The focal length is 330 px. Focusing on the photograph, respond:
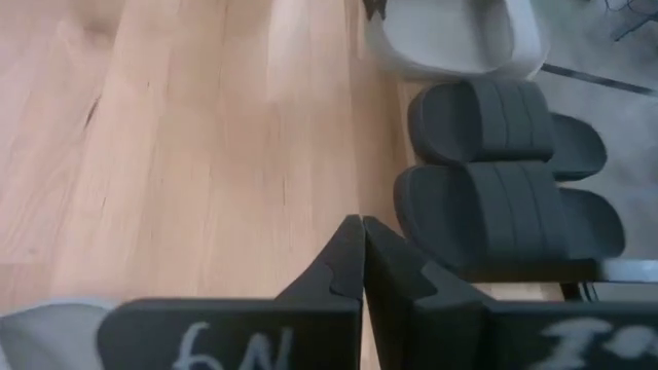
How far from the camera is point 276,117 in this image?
33.2 centimetres

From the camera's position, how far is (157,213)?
265mm

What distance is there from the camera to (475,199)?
0.864 feet

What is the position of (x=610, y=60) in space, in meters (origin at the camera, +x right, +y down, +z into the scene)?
(2.049, -0.891, 2.403)

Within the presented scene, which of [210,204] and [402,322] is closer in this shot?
[402,322]

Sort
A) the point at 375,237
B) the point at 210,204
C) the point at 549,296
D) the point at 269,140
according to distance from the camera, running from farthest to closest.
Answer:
the point at 549,296
the point at 269,140
the point at 210,204
the point at 375,237

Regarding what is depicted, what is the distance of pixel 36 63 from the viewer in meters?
0.275

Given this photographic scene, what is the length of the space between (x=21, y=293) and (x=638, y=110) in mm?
3166

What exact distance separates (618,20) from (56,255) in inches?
145.32

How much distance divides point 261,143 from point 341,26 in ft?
0.643

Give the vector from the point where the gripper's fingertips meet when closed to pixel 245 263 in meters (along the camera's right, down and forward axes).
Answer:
(-0.078, 0.047, 0.164)

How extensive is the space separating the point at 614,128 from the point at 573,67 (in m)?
0.480

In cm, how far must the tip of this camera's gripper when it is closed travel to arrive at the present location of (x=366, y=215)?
21.9

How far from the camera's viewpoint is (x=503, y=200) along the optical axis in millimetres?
258

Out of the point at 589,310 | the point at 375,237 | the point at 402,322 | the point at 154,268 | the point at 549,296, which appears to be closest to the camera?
the point at 589,310

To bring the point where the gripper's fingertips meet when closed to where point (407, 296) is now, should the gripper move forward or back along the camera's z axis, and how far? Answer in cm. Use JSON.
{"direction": "back", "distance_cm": 4.6}

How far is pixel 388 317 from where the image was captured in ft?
0.253

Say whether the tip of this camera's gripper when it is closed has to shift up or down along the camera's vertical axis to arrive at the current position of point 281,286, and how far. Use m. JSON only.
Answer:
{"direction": "down", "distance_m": 0.067}

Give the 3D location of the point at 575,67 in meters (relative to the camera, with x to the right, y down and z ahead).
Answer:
(1.664, -0.778, 2.226)

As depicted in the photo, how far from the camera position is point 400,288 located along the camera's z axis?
0.066m

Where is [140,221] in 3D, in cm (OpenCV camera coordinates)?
(-14.5, 3.0, 25.8)

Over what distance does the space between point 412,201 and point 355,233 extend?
186 mm

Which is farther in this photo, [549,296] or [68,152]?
[549,296]

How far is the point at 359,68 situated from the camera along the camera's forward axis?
392 millimetres

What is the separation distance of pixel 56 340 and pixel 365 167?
274 millimetres

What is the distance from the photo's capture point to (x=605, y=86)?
2.253m

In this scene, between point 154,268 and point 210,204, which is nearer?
point 154,268
